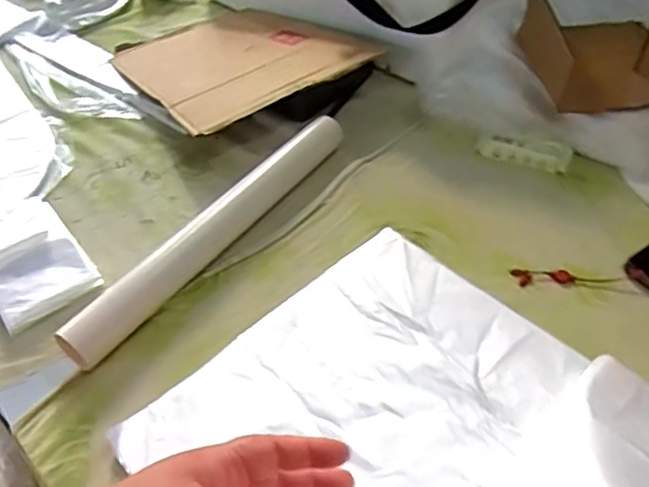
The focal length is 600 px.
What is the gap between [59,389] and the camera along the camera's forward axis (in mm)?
463

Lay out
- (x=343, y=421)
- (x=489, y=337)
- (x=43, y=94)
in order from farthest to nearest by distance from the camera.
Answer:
(x=43, y=94)
(x=489, y=337)
(x=343, y=421)

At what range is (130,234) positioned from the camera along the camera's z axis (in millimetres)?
594

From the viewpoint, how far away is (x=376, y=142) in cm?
68.2

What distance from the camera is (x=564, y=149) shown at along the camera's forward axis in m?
0.666

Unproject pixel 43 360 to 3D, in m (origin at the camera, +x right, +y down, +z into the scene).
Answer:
(-0.235, 0.098, 0.484)

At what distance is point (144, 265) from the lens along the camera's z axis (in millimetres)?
521

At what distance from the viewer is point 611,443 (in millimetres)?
374

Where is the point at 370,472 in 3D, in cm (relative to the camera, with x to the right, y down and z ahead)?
(3.2, 15.8, 41.4)

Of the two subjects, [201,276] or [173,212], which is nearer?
[201,276]

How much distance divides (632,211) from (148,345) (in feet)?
1.573

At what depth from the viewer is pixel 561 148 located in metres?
0.665

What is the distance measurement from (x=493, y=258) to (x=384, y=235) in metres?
0.101

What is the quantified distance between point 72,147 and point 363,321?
1.403 ft

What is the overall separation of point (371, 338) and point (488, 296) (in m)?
0.115

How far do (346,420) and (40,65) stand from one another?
708mm

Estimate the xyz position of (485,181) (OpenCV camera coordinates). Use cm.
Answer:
(16.9, -6.5, 64.1)

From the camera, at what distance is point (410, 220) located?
0.601 metres

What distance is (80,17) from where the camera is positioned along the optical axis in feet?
3.092

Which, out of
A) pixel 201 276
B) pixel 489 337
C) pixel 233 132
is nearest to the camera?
pixel 489 337

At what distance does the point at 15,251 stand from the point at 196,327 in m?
0.189

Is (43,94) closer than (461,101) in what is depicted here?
No

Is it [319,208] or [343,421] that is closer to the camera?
[343,421]
